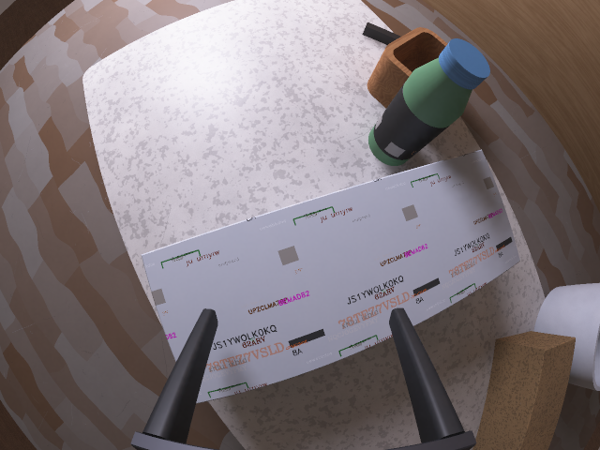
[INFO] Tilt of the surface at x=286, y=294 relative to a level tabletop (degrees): 0°
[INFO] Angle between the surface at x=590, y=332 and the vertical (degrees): 0°
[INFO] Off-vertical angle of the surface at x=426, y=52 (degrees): 0°
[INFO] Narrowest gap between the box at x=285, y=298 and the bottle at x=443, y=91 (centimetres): 1.9 cm
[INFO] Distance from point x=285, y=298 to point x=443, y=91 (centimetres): 15.3 cm
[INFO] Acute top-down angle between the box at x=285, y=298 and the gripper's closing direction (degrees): 19°
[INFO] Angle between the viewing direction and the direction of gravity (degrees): 11°
